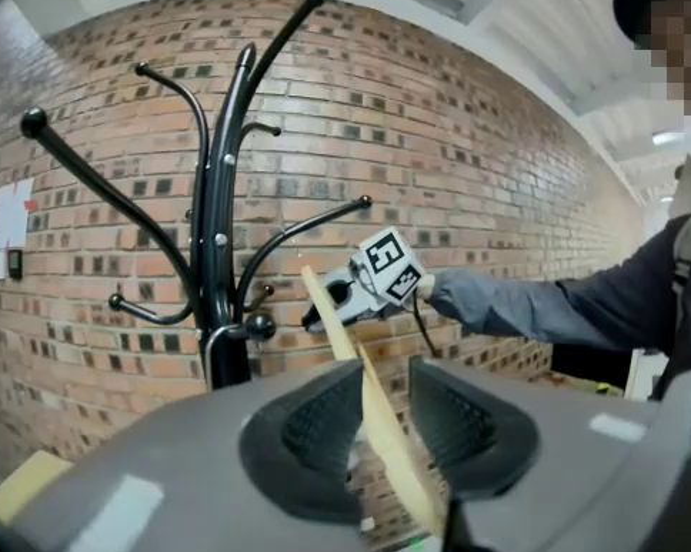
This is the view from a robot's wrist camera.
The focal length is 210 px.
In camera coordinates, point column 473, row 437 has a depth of 64 millimetres.
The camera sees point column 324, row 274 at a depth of 525 millimetres.
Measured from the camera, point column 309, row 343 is 521 millimetres away.
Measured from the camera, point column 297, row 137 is 487 millimetres away.
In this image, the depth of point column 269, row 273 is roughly 495 millimetres.
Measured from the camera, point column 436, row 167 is 579 millimetres away.
